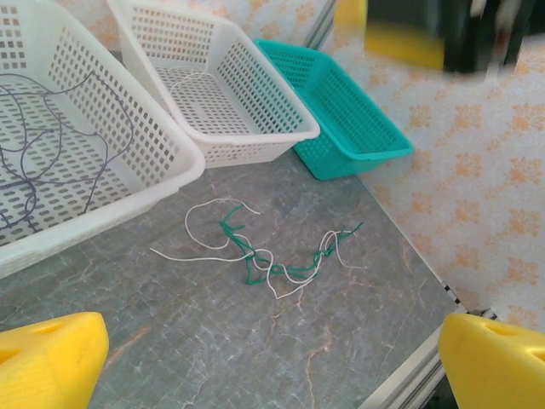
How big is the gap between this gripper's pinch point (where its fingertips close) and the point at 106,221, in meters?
0.243

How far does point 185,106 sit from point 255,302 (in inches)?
14.66

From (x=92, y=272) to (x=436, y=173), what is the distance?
665 mm

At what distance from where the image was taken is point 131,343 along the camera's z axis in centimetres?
33.5

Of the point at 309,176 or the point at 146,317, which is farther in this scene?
the point at 309,176

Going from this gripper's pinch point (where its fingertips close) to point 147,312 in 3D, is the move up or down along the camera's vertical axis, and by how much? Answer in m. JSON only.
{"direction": "down", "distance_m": 0.081}

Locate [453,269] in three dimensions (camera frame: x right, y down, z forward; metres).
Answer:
(0.399, 0.139, 0.717)

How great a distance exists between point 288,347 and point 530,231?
0.511 meters

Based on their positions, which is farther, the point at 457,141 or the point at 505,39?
the point at 457,141

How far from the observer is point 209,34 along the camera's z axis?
2.220ft

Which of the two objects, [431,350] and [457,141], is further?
[457,141]

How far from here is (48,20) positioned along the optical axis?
0.445 meters

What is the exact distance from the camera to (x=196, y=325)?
377 millimetres

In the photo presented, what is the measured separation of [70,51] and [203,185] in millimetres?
254

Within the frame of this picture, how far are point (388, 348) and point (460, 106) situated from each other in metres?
0.483

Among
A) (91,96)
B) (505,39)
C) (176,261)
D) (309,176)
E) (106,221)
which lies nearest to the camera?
(505,39)

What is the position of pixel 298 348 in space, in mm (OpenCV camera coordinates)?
(38, 179, 419)

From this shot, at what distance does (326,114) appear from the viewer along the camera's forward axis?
85.0cm

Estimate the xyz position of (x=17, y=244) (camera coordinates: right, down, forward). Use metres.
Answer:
(-0.184, 0.029, 0.243)

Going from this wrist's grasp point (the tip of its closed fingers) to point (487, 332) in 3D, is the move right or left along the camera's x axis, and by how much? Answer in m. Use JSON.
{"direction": "right", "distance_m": 0.050}

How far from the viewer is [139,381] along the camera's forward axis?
1.044ft

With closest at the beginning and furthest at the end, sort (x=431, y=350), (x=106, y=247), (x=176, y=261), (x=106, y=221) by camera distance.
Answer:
(x=106, y=221) < (x=106, y=247) < (x=176, y=261) < (x=431, y=350)

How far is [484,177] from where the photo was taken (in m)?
0.644

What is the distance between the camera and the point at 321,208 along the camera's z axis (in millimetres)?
618

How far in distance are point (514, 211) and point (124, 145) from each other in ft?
2.232

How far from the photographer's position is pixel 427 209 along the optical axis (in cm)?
73.6

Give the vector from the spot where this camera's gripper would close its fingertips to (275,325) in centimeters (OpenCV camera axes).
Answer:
(0.8, 11.8, 32.9)
